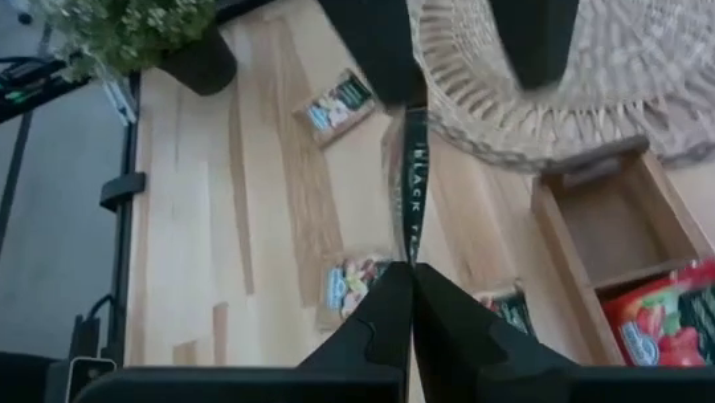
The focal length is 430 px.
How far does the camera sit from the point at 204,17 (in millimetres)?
400

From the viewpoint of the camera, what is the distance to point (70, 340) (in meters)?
0.420

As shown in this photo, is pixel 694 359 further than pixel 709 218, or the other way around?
pixel 709 218

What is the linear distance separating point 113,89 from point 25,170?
6.093 feet

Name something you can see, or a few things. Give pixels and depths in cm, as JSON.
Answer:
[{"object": "woven mat", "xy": [632, 41], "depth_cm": 36.5}]

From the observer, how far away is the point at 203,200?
0.454m

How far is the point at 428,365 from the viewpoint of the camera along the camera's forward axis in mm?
85

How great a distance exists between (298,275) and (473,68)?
254 millimetres

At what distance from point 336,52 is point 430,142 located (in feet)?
0.552

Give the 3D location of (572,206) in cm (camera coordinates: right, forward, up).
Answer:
(16.3, 32.0, -0.3)

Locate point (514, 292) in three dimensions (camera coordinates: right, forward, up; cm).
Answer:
(11.7, 31.6, -6.7)

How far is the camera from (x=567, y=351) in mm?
292

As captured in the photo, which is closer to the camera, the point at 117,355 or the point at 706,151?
the point at 706,151

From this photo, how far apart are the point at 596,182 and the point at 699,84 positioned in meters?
0.130

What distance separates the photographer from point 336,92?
1.477ft

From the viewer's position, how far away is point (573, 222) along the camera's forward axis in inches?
12.53

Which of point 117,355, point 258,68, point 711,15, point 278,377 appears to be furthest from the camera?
point 258,68

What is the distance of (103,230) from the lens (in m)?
0.486
